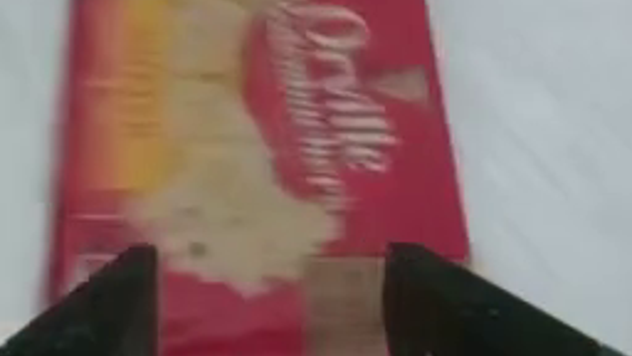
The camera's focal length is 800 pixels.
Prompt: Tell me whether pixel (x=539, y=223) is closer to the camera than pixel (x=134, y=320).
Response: No.

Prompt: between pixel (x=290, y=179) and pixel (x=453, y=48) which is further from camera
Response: It would be pixel (x=453, y=48).

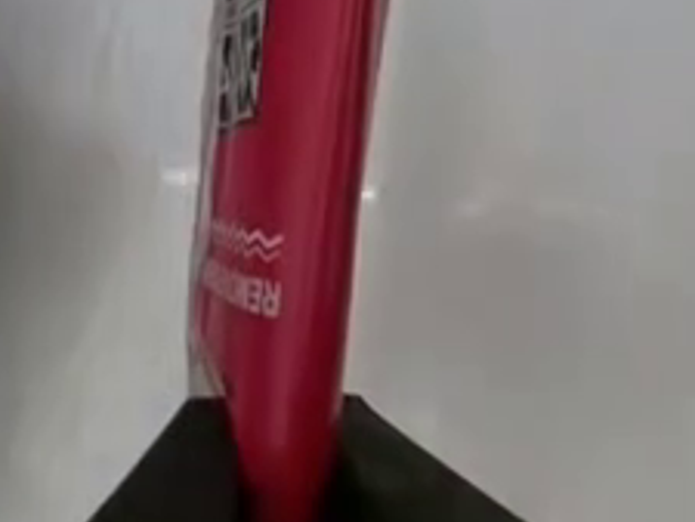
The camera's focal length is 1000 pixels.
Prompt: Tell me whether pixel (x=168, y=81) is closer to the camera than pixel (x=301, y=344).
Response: No.

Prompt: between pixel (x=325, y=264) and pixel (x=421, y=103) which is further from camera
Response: It would be pixel (x=421, y=103).

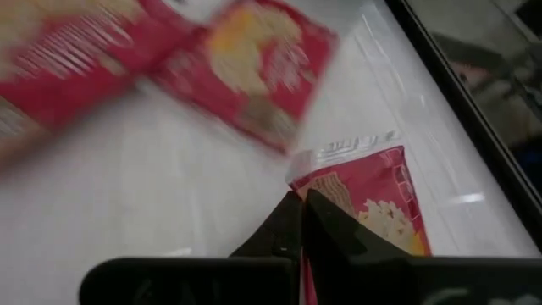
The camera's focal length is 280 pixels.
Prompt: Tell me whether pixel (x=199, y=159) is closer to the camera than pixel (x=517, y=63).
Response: Yes.

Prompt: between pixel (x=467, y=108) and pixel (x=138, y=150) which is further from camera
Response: It would be pixel (x=467, y=108).

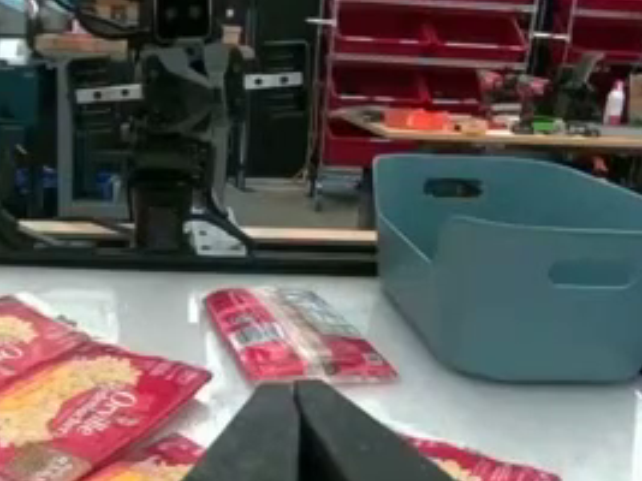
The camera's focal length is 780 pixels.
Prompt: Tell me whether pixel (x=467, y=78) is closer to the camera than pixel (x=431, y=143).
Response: No.

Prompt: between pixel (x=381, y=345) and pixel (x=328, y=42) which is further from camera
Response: It would be pixel (x=328, y=42).

